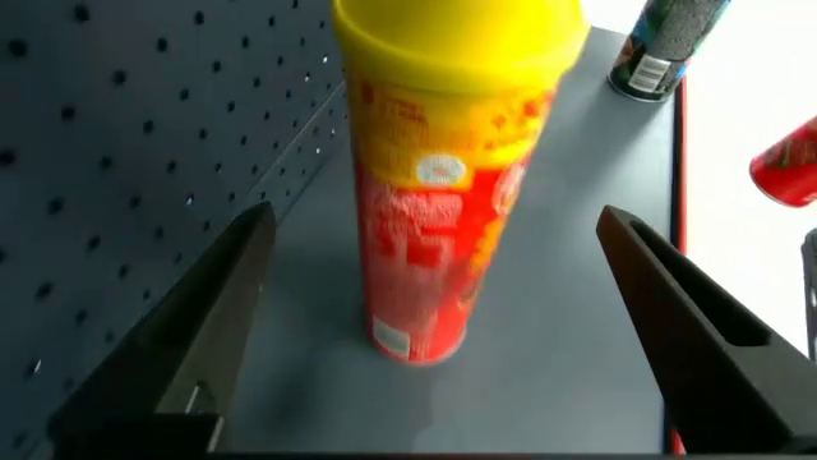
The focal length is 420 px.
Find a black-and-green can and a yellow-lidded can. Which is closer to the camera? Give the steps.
Black-and-green can: at (677, 21), depth: about 36.2 cm
Yellow-lidded can: at (457, 63), depth: about 9.7 cm
Depths: 9.7 < 36.2
Closer: yellow-lidded can
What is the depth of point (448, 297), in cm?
19.1
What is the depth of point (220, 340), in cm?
8.7
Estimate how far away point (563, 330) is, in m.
0.28
